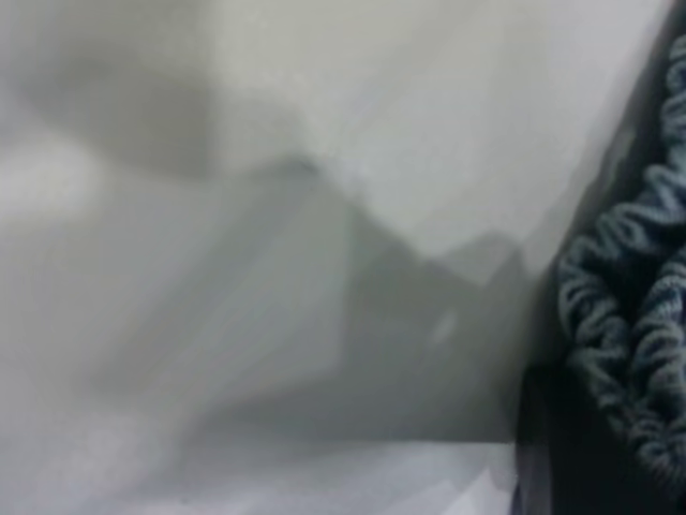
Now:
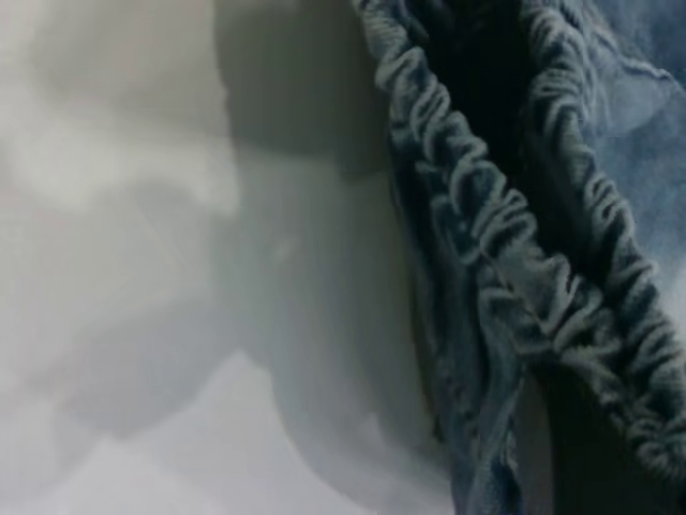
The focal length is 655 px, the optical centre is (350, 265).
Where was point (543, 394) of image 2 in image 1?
on the gripper
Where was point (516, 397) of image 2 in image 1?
moved
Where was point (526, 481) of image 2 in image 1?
on the gripper
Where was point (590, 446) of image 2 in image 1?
on the gripper
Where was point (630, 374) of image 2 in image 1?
moved
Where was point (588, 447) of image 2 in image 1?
on the gripper
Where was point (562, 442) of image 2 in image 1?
on the gripper
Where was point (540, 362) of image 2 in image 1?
moved
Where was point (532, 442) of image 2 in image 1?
on the gripper
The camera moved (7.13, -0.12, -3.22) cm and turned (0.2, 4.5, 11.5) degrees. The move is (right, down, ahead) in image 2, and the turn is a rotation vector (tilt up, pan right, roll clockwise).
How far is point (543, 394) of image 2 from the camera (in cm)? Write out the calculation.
Same point in image 1: it moves with the camera, so can't triangulate
Depth by eye ~ 11.3 cm
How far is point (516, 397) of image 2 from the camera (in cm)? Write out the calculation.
Same point in image 1: it moved, so can't triangulate
Depth by eye ~ 12.9 cm
